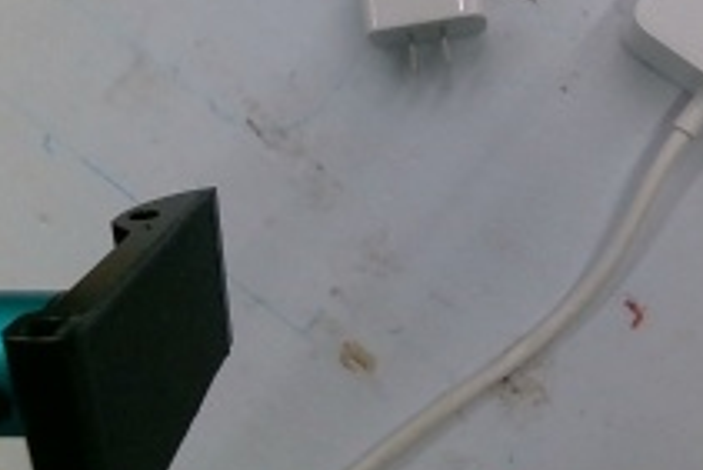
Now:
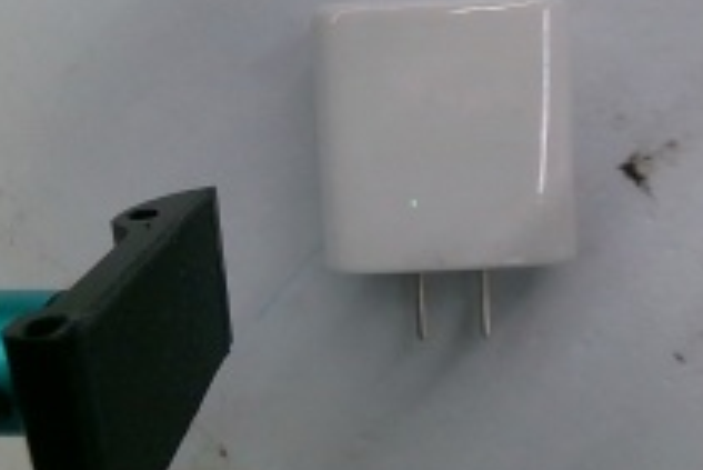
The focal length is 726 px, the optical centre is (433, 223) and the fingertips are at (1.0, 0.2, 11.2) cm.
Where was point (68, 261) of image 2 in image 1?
[240, 72]
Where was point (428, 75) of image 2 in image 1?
out of view
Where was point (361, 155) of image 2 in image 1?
out of view
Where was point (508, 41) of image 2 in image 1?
out of view
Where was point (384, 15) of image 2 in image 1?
out of view
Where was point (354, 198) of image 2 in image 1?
out of view
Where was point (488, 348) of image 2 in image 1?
[457, 93]
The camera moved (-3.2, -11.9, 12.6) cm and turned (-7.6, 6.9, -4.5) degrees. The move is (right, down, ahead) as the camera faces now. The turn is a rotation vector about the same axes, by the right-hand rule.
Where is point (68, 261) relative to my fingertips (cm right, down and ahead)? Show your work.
In image 1: (240, 72)
Lens distortion: small
Without the rotation = (240, 72) rotated by (7.6, -6.9, 4.5) degrees = (151, -60)
Parallax in y = -60 - 261 = -321 px
Pixels from centre = -60 - 223 = -283 px
Depth = (focal length × move down - pixels from centre × move ahead) / parallax = (726 × (-11.9) - (-283) × 12.6) / (-321) = (-8639.4 - (-3565.8)) / (-321) = -5073.6 / (-321) = 15.8 cm
Right of the camera = (x - centre x) × depth / focal length = (68 - 433) × 15.8 / 726 = -7.9 cm
Down from the camera = (y - centre y) × depth / focal length = (261 - 223) × 15.8 / 726 = 0.8 cm
From the fingertips = (right, down, depth) - fingertips = (-7.9, 0.8, 15.8) - (1.0, 0.2, 11.2) = (-8.9, 0.6, 4.6) cm
If I closed now, would that point be between the fingertips? no
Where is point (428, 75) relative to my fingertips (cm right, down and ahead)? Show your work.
In image 1: out of view, so can't triangulate
Estimated depth ≈ 12.5 cm
Right of the camera = (x - centre x) × depth / focal length = (428 - 433) × 12.5 / 726 = -0.1 cm
Down from the camera = (y - centre y) × depth / focal length = (75 - 223) × 12.5 / 726 = -2.5 cm
From the fingertips = (right, down, depth) - fingertips = (-0.1, -2.5, 12.5) - (1.0, 0.2, 11.2) = (-1.1, -2.7, 1.3) cm
If I closed now, would that point be between the fingertips? no
